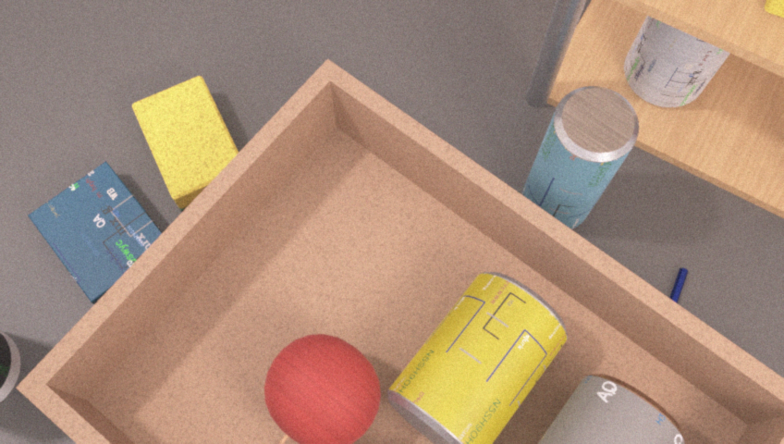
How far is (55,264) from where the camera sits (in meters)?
0.59

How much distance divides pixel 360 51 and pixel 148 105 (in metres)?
0.18

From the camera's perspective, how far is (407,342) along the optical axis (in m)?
0.57

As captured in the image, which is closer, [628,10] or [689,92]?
[689,92]

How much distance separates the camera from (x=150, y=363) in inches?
22.22

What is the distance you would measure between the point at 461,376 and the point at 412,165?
0.17 metres

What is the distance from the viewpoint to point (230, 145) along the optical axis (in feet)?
1.96

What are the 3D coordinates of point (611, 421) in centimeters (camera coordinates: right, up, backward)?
(13.4, -12.2, -48.1)

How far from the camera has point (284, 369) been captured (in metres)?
0.49

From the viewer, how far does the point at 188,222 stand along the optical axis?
0.53 meters

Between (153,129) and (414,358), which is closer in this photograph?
(414,358)

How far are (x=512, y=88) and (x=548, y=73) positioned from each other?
0.193ft

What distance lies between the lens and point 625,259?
59.6 cm

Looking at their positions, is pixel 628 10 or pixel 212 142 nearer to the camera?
pixel 212 142

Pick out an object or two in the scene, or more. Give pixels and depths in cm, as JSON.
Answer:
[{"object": "can", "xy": [479, 363], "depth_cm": 49.1}]

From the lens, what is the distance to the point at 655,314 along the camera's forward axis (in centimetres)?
51.0

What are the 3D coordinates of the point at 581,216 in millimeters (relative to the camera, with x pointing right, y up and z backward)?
(140, 4, -579)

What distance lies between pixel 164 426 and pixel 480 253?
0.849 feet
